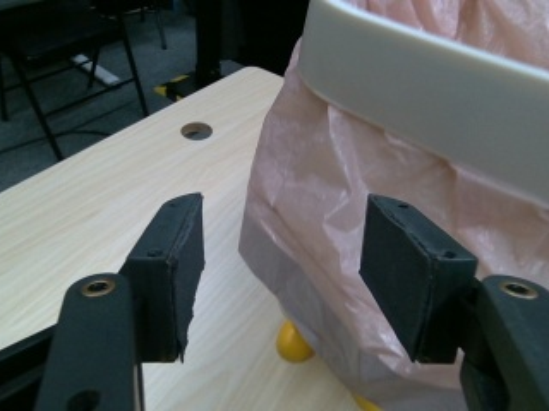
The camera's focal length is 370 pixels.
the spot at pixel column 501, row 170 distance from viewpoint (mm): 123
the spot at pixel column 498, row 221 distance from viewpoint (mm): 136
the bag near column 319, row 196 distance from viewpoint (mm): 153
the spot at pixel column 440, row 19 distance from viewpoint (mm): 229
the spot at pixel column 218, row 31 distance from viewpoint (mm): 1617
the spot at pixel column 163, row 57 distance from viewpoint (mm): 2111
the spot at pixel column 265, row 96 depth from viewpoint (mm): 681
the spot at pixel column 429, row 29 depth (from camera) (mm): 227
